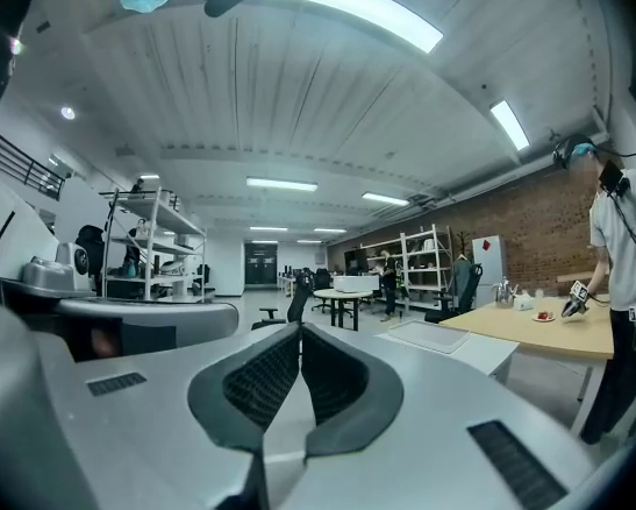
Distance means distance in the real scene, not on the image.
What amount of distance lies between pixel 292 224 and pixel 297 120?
14.019ft

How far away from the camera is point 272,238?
6.290 meters

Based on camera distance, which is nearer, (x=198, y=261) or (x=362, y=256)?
(x=362, y=256)

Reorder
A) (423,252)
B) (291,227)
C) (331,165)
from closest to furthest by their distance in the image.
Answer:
(331,165), (423,252), (291,227)

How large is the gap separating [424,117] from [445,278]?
3.404 m

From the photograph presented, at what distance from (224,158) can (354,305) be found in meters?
3.090

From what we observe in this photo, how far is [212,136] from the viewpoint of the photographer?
1767mm

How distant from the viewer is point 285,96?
1348mm

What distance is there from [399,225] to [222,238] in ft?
20.845

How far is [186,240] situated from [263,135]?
260.7 centimetres

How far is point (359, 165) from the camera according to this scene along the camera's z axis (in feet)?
9.122

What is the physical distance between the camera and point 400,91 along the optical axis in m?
1.285

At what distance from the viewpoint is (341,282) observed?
9.444 feet

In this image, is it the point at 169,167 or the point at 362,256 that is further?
the point at 362,256

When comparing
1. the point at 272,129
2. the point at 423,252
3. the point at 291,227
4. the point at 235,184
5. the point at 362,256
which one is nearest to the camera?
the point at 272,129

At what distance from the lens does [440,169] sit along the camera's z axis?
2.768m

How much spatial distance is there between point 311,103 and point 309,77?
318 millimetres

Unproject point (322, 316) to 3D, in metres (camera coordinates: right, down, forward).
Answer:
(0.121, 1.453, 4.097)

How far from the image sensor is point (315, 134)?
198.4cm

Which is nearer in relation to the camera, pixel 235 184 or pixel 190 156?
pixel 190 156

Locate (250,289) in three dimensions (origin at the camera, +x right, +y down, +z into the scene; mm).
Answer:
(-2697, 1419, 6726)

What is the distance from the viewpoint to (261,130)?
1.827 m

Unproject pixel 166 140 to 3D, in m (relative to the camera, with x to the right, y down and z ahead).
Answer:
(-2.061, -1.548, 1.595)
